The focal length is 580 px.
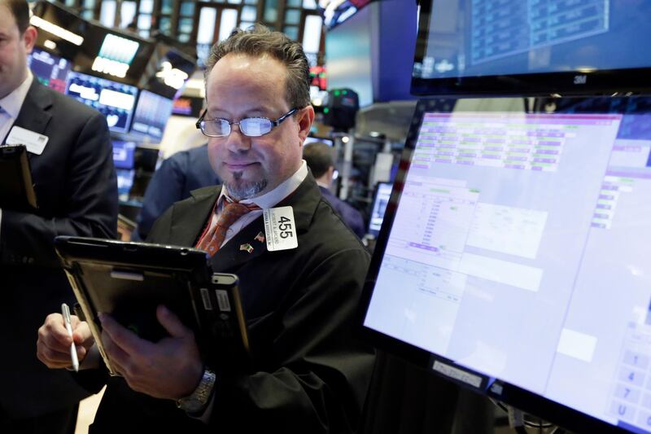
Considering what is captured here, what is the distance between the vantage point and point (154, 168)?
6082 mm

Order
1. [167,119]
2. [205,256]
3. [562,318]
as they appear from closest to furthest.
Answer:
[562,318] < [205,256] < [167,119]

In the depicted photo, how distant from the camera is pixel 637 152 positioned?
74cm

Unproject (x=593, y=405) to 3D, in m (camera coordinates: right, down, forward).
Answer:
(0.32, 0.23, 0.70)

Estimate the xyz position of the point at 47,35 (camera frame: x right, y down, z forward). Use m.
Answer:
(-2.00, -1.31, 4.21)

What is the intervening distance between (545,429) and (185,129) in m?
5.58

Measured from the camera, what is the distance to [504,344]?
79cm

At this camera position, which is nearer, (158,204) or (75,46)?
(158,204)

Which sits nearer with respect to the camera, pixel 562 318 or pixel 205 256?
pixel 562 318

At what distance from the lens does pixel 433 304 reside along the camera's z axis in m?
0.88

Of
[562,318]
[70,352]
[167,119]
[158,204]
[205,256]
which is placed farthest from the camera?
[167,119]

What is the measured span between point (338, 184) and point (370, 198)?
1.82 feet

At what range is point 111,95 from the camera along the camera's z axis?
455 centimetres

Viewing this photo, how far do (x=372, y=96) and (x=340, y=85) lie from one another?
59.5 inches

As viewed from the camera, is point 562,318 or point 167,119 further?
point 167,119

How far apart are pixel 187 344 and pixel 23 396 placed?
115 cm

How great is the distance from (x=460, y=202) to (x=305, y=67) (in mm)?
726

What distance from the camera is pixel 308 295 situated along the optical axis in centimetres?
122

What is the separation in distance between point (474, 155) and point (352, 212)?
318 centimetres

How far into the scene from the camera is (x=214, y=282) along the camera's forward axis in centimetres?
94

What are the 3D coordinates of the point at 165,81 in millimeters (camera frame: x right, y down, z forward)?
(-1426, -1212, 5211)

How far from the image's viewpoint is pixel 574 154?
80 centimetres

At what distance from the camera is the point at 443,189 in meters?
0.93
